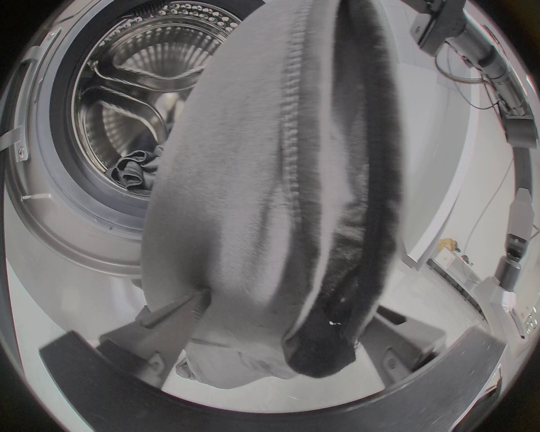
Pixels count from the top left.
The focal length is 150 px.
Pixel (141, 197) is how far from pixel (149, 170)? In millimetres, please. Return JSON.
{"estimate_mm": 42}
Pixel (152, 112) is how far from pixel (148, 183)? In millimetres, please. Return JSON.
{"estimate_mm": 234}
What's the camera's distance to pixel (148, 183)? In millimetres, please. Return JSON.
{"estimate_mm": 182}
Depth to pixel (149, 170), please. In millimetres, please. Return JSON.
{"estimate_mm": 178}
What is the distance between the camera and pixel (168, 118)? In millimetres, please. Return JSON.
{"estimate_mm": 278}
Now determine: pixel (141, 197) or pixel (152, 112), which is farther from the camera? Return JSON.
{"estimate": "pixel (152, 112)"}
